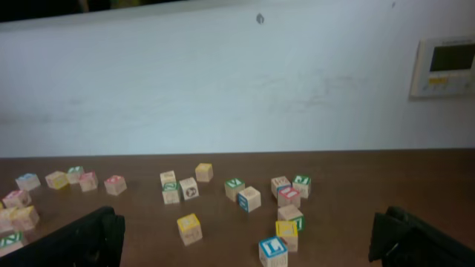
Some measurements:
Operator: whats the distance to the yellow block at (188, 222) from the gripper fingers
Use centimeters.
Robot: around 32.2 cm
